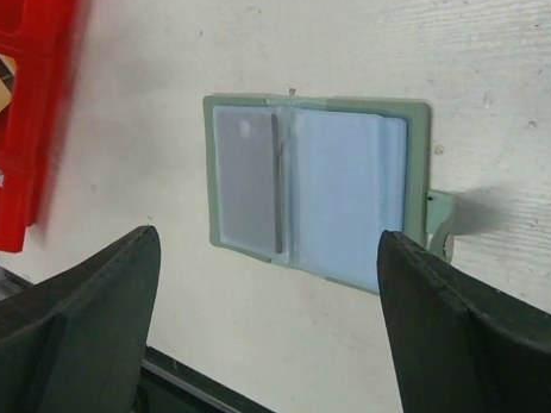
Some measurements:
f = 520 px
what is the distance from camera to the spot at [187, 171] minus the distance to the spot at [549, 88]
Reply in plain English.
Answer:
Looks like 172 millimetres.
Say the depth of the spot at [487, 183]. Reply in plain English.
Answer:
Maybe 234 millimetres.
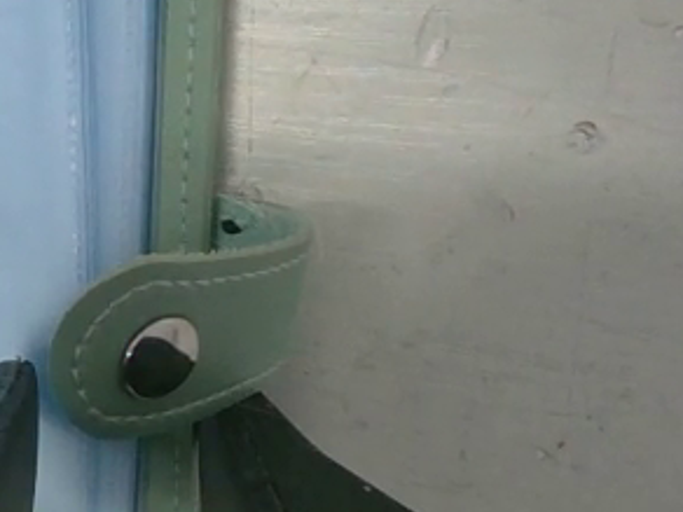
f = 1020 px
Say the depth of the spot at [178, 68]. Reply in plain English.
Answer:
Maybe 130 millimetres.
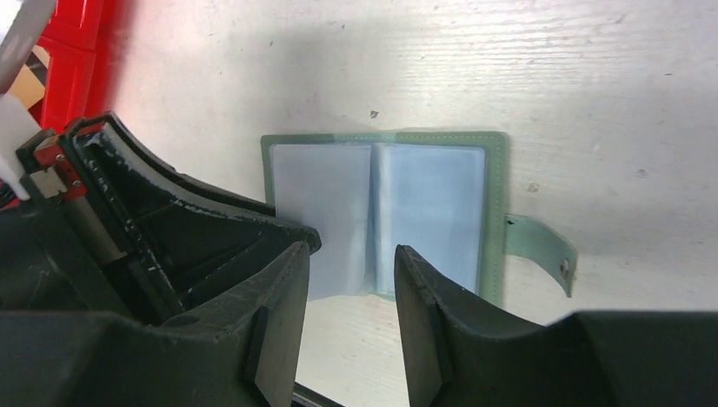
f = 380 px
Say the depth of the spot at [368, 325]. Reply in plain English.
Answer:
Maybe 259 millimetres.
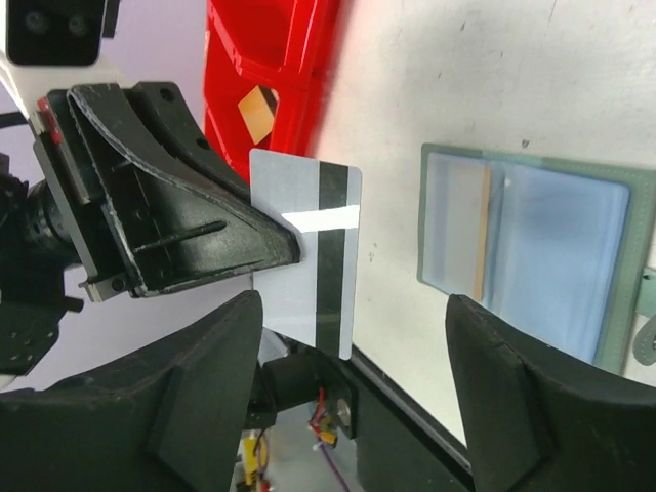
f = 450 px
Say the depth of the spot at [499, 96]. Reply in plain English.
Answer:
Maybe 247 millimetres.
